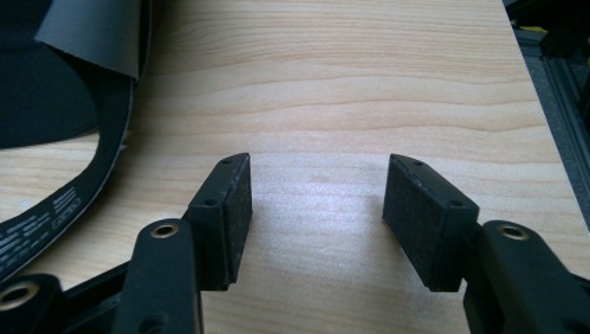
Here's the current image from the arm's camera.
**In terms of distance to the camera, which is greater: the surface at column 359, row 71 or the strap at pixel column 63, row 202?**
surface at column 359, row 71

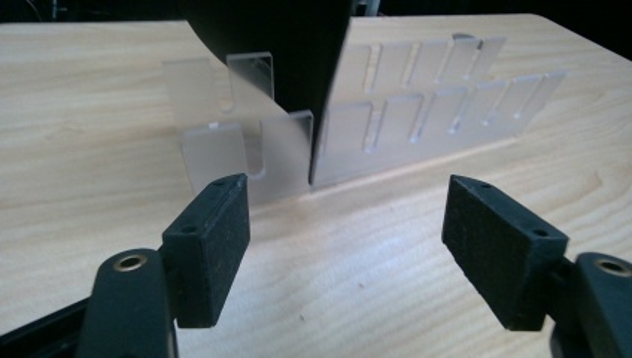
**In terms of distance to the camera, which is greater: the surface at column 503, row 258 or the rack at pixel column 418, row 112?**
rack at pixel column 418, row 112

